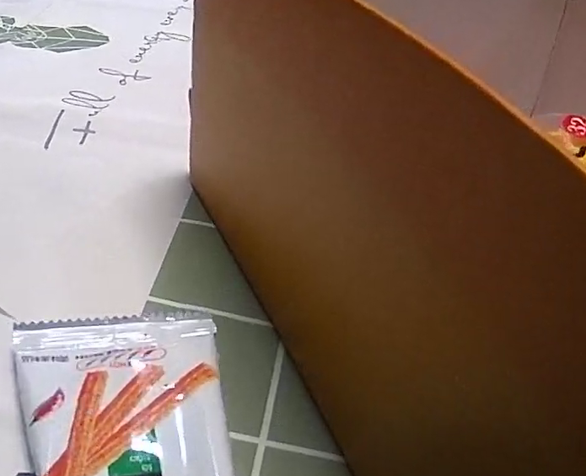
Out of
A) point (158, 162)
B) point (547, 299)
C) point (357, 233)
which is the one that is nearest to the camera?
point (547, 299)

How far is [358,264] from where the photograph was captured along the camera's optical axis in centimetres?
15.7

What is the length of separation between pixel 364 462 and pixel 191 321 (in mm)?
65

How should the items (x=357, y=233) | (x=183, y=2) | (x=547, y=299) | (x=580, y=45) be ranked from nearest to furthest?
(x=547, y=299)
(x=357, y=233)
(x=580, y=45)
(x=183, y=2)

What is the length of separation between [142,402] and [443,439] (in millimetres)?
74

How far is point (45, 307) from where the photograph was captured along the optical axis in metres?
0.202

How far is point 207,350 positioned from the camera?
17.5 centimetres

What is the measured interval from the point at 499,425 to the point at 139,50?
1.079 feet

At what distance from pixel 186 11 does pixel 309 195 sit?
32.1 centimetres

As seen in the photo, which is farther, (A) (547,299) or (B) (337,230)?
(B) (337,230)

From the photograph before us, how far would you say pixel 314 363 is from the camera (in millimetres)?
187

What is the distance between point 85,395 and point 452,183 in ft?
0.330

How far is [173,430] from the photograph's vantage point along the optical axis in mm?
146

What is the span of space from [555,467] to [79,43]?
14.53 inches

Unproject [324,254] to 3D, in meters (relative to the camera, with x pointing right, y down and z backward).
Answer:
(0.008, 0.004, -0.172)

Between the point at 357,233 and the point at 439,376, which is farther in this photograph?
the point at 357,233

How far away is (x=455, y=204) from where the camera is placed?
12.0 cm

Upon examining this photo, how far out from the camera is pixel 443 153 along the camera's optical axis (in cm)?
12.1

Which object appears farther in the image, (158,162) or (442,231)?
(158,162)

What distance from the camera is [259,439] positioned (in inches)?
7.00

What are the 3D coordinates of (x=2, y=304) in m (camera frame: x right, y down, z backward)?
(-0.099, 0.021, -0.200)

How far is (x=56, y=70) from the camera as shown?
344 mm

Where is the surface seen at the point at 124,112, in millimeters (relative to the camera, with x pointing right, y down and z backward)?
(-83, -66, -312)
